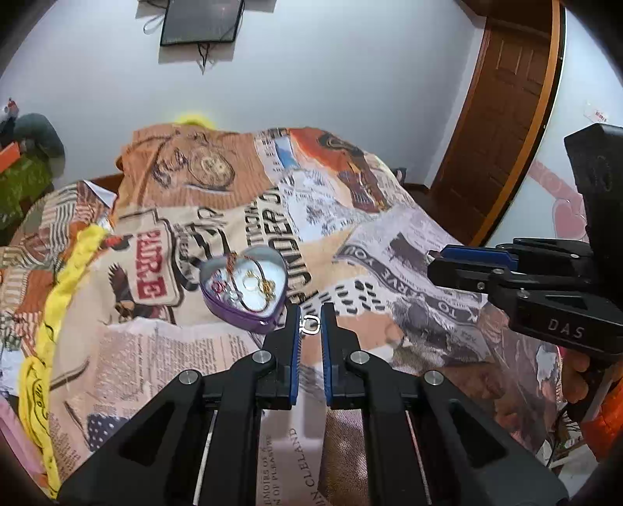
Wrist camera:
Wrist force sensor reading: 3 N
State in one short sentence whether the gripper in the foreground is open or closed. The gripper is slightly open, with a narrow gap between its jaws.
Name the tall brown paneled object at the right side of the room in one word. Door
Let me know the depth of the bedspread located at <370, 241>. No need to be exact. 32 cm
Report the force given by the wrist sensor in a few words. 3 N
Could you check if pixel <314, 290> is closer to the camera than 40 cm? Yes
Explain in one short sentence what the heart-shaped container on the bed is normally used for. It is normally used for storing small items such as jewelry.
